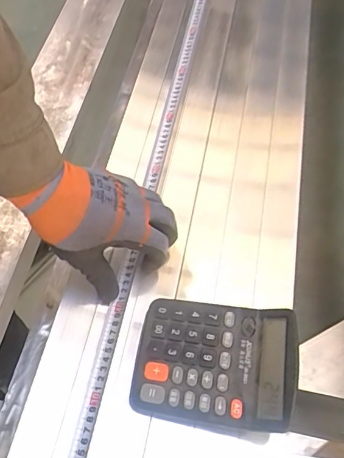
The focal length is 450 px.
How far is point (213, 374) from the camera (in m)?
0.417
